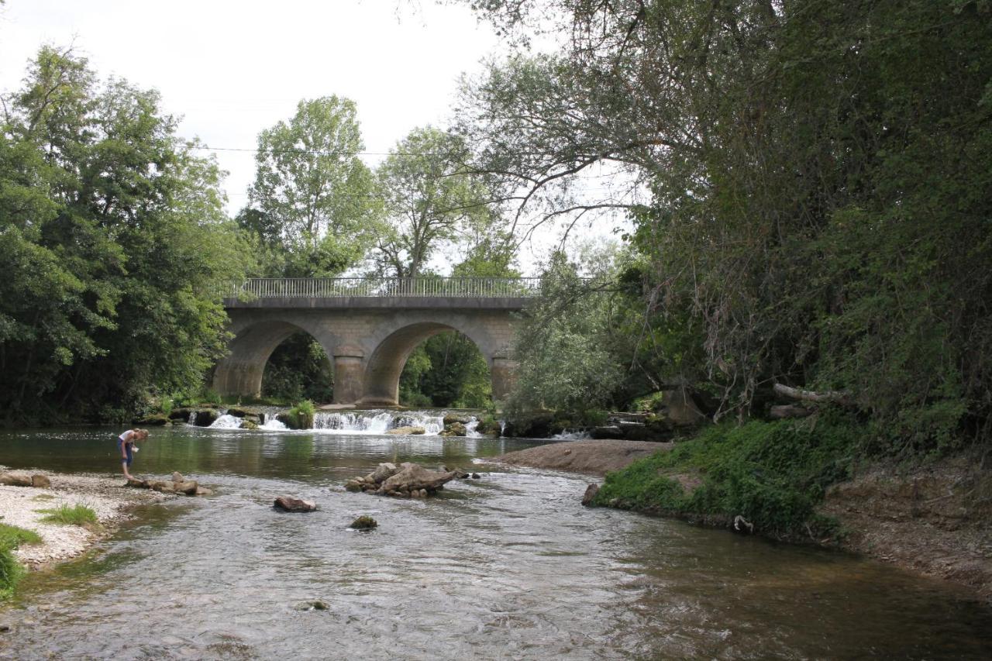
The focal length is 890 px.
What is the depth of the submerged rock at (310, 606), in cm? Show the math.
Edge pixels: (296, 605), (329, 605)
Physical size ≈ 23.4 cm
Size in the image = 329 - 296 = 33 px
Distance = focal length × physical size / size in the image = 890 × 23.4 / 33 = 631.1 cm
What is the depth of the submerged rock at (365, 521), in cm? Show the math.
Edge pixels: (349, 525), (378, 525)
Physical size ≈ 31.2 cm
Size in the image = 378 - 349 = 29 px
Distance = focal length × physical size / size in the image = 890 × 31.2 / 29 = 957.5 cm
